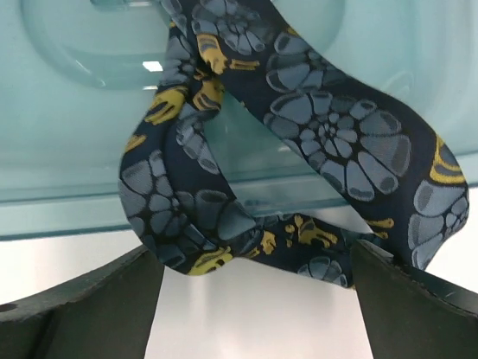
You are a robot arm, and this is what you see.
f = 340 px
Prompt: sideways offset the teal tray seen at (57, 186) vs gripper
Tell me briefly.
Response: 112 millimetres to the left.

